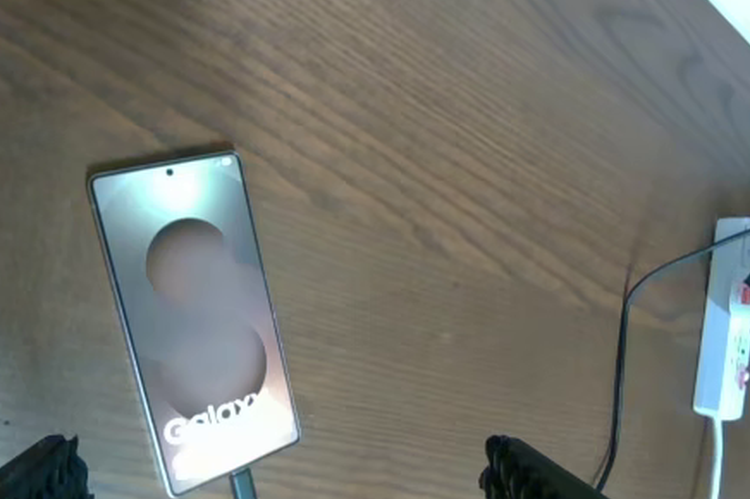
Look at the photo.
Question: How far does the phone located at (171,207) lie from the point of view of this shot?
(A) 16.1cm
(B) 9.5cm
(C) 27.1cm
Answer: (C)

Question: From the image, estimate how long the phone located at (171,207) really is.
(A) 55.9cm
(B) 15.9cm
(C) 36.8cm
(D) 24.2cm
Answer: (B)

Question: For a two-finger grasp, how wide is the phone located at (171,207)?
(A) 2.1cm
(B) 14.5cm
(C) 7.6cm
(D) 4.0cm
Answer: (C)

